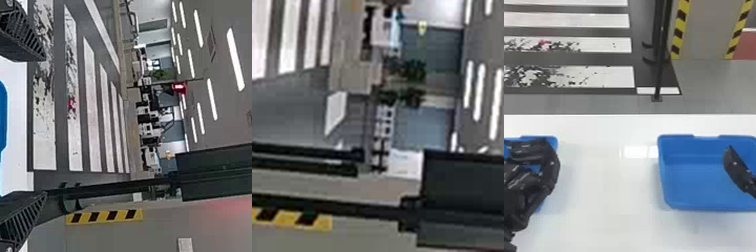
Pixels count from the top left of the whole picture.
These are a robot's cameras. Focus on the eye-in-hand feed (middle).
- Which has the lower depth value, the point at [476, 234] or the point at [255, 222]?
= point at [476, 234]
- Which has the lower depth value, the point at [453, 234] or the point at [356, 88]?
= point at [453, 234]
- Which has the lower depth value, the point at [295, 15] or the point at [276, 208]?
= point at [276, 208]
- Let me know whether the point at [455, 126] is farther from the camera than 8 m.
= Yes.
